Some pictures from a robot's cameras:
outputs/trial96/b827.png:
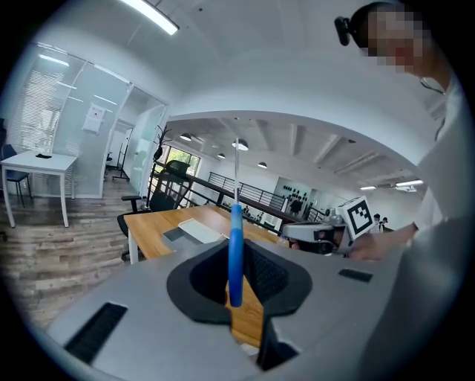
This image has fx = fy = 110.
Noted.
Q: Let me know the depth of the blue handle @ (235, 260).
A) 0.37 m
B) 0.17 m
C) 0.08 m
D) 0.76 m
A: C)
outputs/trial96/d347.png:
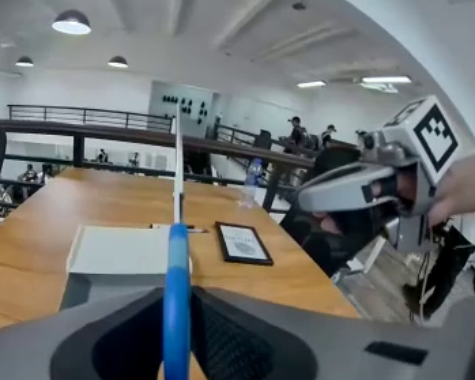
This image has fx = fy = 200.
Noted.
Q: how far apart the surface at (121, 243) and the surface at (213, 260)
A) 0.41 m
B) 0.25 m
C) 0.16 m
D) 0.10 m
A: B)
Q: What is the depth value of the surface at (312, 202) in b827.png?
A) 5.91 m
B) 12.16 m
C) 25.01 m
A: A)
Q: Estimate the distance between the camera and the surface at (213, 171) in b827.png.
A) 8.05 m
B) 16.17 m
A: A)
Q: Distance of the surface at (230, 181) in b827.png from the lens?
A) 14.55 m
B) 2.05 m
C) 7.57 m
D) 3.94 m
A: C)
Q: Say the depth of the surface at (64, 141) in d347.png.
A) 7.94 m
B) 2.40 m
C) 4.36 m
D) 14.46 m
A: C)
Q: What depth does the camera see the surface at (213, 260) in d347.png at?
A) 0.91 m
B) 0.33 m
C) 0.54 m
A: C)
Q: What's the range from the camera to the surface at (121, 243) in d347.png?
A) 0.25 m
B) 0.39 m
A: B)
